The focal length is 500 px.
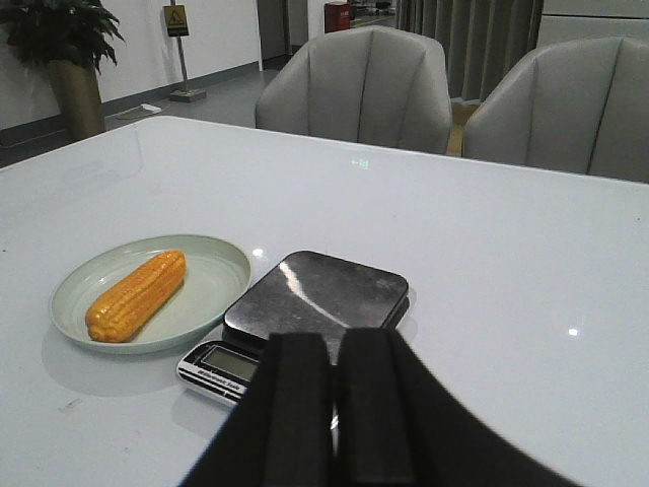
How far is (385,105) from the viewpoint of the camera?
1204 mm

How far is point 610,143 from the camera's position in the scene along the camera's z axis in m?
1.018

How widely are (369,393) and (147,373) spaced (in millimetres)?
401

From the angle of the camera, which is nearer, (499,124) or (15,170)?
(15,170)

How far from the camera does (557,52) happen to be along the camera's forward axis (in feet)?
3.436

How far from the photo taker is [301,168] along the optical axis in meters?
0.861

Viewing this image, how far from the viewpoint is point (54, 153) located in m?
0.966

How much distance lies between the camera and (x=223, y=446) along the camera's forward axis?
6.8 cm

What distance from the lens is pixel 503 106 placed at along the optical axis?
1.045m

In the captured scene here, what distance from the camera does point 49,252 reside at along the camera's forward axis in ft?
2.076

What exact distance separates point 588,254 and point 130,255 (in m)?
0.534

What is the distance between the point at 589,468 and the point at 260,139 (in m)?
0.809

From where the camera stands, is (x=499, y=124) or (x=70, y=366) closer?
(x=70, y=366)

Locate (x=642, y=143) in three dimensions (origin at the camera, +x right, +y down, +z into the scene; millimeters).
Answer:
(621, -170, 975)

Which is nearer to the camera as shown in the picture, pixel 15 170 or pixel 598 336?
pixel 598 336

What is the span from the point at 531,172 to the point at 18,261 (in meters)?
0.747

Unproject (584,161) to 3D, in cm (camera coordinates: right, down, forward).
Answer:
(55.2, -14.6, 105.6)

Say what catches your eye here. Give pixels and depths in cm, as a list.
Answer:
- scale (316, 295): 46.6 cm
